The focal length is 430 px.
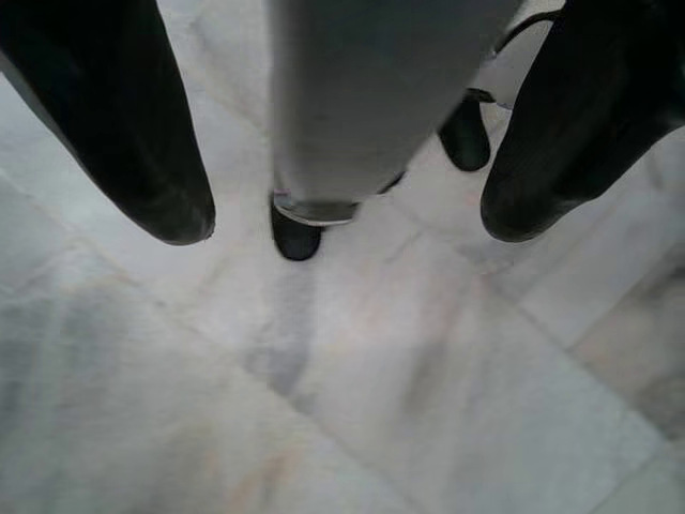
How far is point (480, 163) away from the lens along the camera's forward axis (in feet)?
2.095

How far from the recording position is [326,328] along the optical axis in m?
0.606

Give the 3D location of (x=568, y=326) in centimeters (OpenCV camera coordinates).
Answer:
(34.8, 9.8, 65.3)

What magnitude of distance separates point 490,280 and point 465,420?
210 millimetres

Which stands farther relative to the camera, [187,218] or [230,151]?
[230,151]

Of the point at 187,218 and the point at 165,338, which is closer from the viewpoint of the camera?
the point at 187,218

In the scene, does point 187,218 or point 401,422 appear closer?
point 187,218

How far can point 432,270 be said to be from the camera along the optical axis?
62.7 cm

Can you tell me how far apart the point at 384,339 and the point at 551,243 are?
0.984 feet

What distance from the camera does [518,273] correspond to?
2.116 feet

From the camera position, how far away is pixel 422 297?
0.623m

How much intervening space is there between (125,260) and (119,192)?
1.848 feet

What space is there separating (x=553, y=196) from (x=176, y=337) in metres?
0.578

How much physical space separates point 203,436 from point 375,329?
0.277m

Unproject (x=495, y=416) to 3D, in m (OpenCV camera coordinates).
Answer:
(0.226, 0.227, 0.629)

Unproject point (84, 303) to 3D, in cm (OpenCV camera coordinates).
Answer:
(-34.6, 5.5, 56.6)

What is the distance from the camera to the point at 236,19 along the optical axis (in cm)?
60.0

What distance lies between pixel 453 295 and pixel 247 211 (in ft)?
1.050

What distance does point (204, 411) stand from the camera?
1.901 feet

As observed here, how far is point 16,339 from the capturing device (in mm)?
553

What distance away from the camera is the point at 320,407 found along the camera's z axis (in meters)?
0.599
